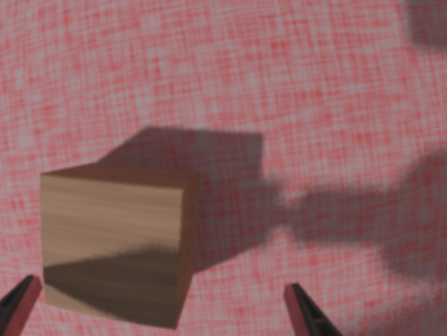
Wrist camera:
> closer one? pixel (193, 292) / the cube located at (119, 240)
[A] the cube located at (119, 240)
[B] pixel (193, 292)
A
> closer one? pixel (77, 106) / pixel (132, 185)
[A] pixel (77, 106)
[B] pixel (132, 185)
B
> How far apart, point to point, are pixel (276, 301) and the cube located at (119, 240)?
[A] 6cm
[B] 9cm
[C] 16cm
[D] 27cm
B
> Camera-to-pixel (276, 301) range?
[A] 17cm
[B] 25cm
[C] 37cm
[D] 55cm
A
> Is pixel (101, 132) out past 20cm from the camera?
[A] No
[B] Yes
A
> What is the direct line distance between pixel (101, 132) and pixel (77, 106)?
2cm.
